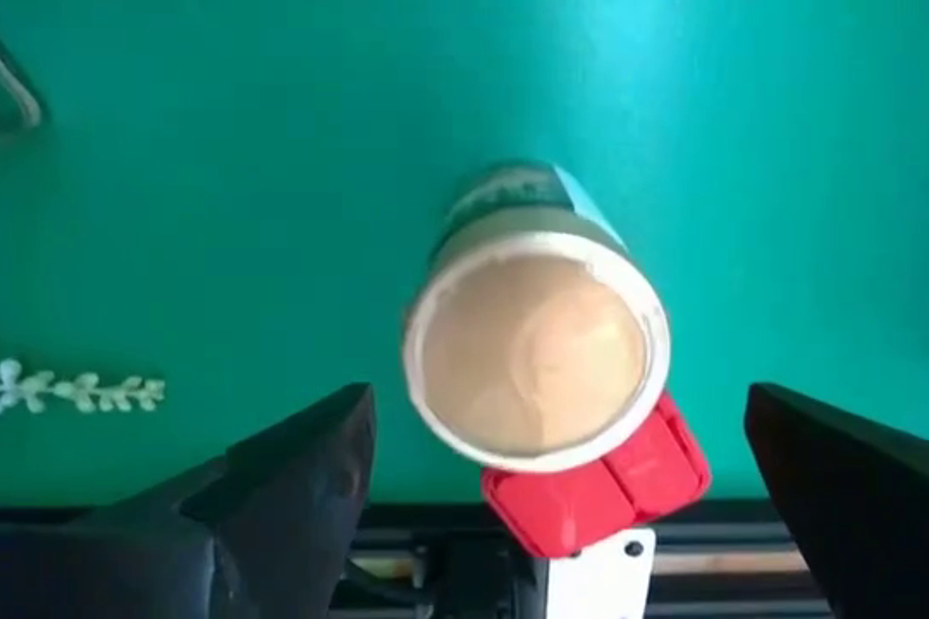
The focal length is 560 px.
The alignment correction needed for the red box at (597, 485) in the gripper's own frame is 1.5 centimeters right and 5.7 centimeters down.
The horizontal and vertical correction to target the tan-topped cylinder at (534, 360) is 0.7 centimeters left and 0.4 centimeters up.
Along the tool axis, the red box at (597, 485) sits beyond the tool tip by 4.9 centimeters.
